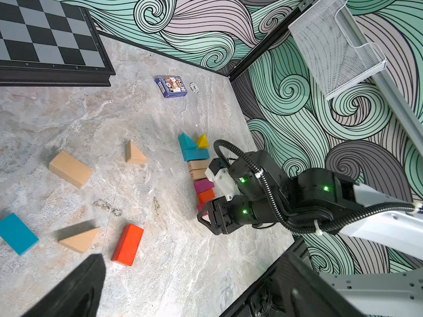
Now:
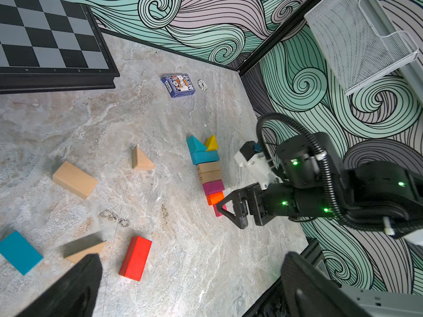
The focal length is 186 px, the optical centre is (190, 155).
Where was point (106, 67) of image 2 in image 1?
[103, 65]
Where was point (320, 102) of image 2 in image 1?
[304, 107]
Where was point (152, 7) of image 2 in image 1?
[147, 13]
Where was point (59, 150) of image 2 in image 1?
[56, 141]
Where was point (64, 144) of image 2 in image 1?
[60, 136]
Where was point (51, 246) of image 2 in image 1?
[46, 231]
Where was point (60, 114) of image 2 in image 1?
[57, 108]
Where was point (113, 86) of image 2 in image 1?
[108, 85]
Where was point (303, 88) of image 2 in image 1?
[288, 93]
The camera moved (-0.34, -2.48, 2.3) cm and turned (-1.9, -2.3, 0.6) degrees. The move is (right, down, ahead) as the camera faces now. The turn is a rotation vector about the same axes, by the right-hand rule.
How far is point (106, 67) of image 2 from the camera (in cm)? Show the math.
Same point in image 1: (103, 65)
Lens distortion: small, but non-square pixels can throw off triangulation
Depth ≈ 38.9 cm
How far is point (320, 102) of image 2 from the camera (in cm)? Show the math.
Same point in image 1: (304, 107)
Lens distortion: small
Corrected for the turn = (304, 107) rotated by (1.9, 2.3, -0.6) degrees = (315, 98)
Parallax in x = 315 − 320 = -5 px, too small to triangulate
Depth ≈ 65.9 cm
